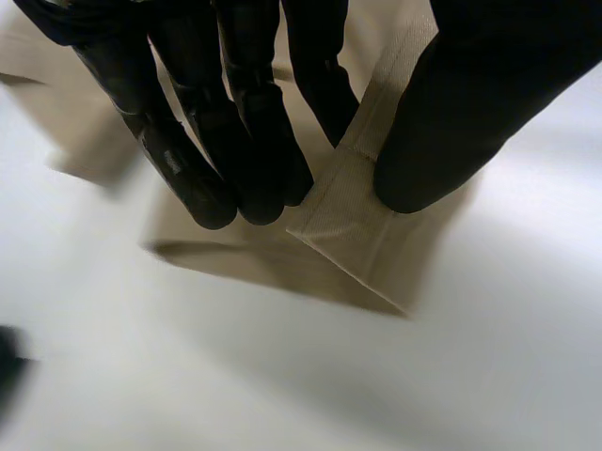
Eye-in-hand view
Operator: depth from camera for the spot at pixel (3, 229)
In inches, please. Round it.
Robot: The range from the camera to the spot at pixel (3, 229) is 12 in.
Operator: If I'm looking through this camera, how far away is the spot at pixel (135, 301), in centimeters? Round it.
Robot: The range from the camera to the spot at pixel (135, 301) is 24 cm.
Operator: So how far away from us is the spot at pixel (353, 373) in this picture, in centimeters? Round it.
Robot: In camera coordinates, the spot at pixel (353, 373) has a depth of 21 cm.
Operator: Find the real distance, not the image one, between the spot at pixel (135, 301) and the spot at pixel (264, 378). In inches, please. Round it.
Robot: The Euclidean distance from the spot at pixel (135, 301) to the spot at pixel (264, 378) measures 4 in.
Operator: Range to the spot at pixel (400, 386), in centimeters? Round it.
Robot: From where the picture was taken, the spot at pixel (400, 386) is about 20 cm away.
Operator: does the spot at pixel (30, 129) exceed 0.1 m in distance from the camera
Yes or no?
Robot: Yes.
